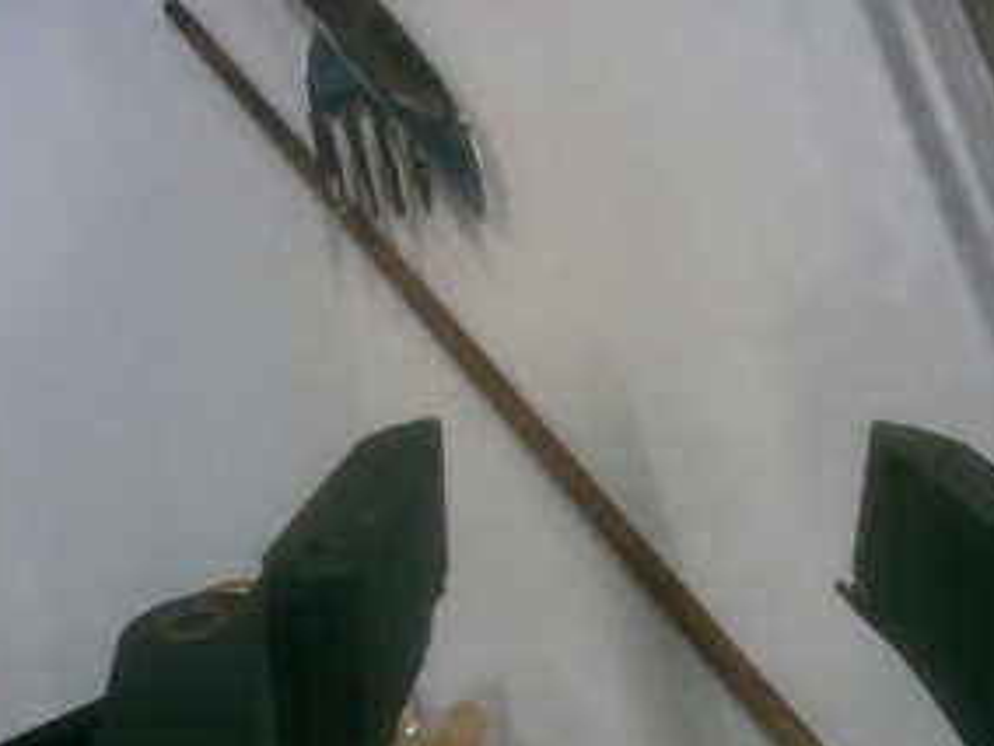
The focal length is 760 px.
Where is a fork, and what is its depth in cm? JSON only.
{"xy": [344, 110], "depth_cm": 17.4}
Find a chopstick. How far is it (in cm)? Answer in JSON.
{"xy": [729, 663], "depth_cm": 15.7}
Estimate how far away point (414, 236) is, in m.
0.17
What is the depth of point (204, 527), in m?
0.15
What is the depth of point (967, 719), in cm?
7.7
